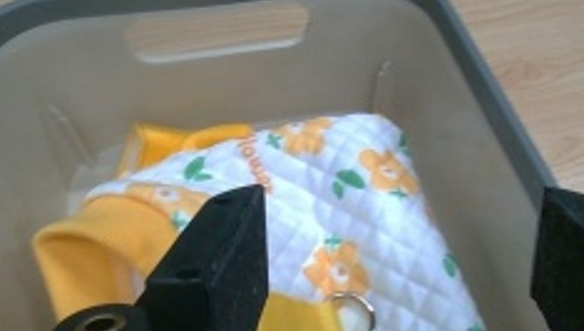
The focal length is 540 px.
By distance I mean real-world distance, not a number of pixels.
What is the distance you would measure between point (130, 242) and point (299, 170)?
0.078 m

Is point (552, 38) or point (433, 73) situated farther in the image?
point (552, 38)

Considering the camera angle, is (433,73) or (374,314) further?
(433,73)

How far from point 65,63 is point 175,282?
0.205 meters

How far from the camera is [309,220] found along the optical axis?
0.233m

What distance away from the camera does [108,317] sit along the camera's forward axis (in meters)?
0.070

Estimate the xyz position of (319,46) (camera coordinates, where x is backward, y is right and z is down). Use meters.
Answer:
(-0.271, 0.014, -0.059)

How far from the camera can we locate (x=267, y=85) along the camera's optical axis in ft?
0.929

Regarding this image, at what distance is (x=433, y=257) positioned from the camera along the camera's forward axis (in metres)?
0.207

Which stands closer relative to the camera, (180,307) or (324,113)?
(180,307)

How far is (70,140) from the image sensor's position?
0.896ft

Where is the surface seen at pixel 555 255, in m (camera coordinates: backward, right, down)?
(-0.090, 0.046, 0.016)

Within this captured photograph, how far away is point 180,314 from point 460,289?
15.2 centimetres

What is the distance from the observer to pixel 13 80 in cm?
23.6

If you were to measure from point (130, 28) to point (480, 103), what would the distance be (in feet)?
0.501

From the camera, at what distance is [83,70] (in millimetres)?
255

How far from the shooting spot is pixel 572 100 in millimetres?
315

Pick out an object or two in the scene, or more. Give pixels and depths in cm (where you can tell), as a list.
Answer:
- garment [371,177]: 22.6 cm
- small metal ring [356,322]
